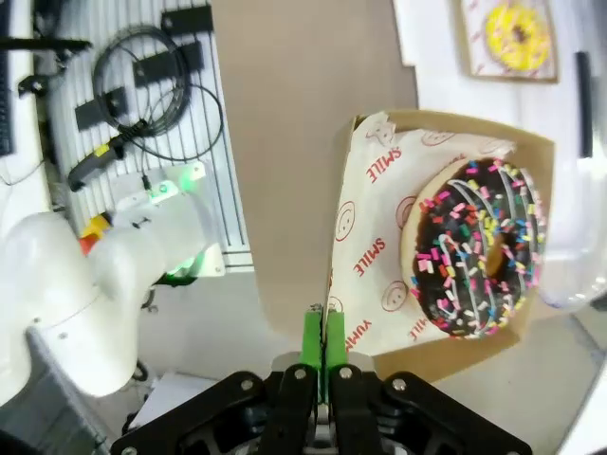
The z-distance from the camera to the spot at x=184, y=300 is 67.7 in.
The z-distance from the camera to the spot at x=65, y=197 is 27.5 in.
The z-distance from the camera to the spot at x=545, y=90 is 14.1 in.
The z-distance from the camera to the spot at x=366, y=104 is 16.4 in.
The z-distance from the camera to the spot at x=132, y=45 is 21.8 in.
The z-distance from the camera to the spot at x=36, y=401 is 72.2 in.
